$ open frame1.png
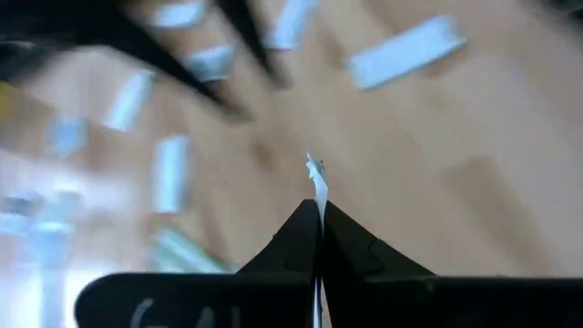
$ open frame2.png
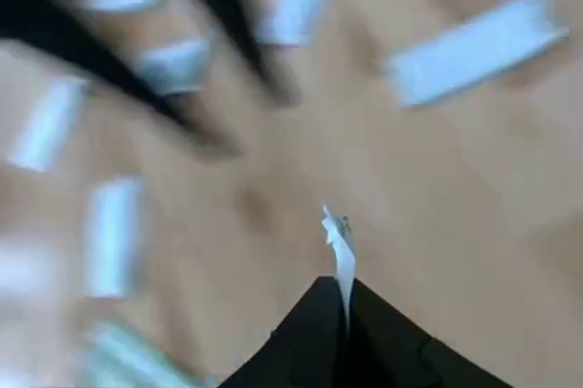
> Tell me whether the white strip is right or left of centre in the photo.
right
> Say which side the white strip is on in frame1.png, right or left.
right
